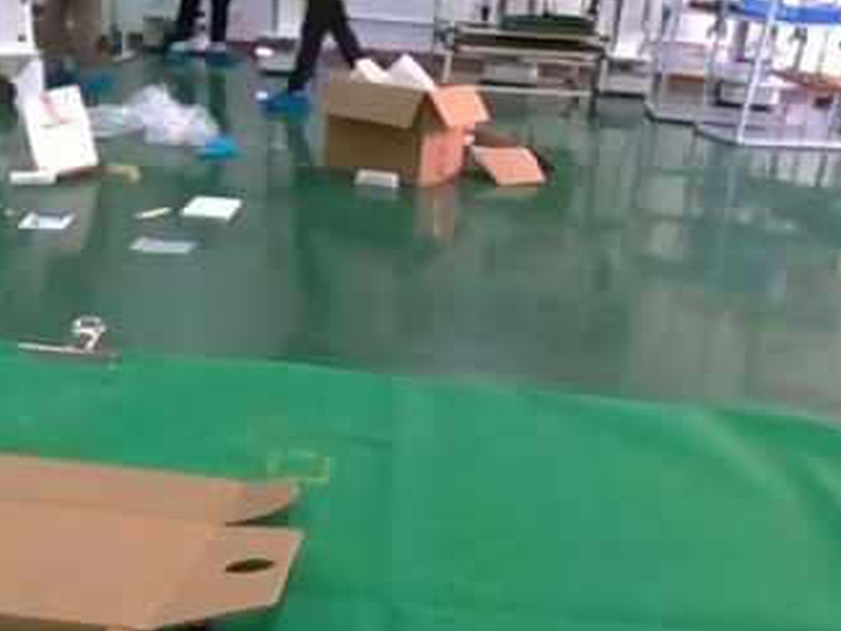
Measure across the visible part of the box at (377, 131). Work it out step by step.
Actual size ≈ 55.3 cm
Endpoints: (328, 128), (463, 137)
Size in the image = sqrt((463 - 328)^2 + (137 - 128)^2) = 135 px
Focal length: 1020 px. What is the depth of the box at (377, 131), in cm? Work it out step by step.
Distance = focal length * actual size / size in the image = 1020 * 55.3 / 135 = 417.8 cm
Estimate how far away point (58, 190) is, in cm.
376.5
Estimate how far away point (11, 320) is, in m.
2.743
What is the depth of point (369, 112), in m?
4.090
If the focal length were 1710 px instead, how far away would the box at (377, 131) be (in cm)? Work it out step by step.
Distance = focal length * actual size / size in the image = 1710 * 55.3 / 135 = 700.5 cm
